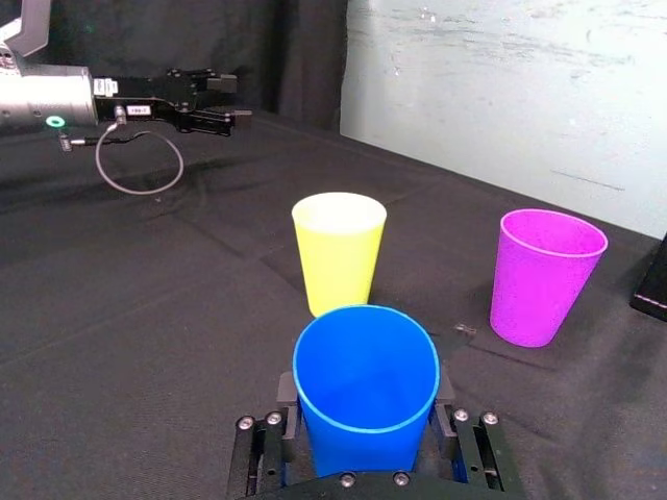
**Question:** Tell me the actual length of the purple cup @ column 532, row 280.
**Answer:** About 9.4 centimetres, I think.

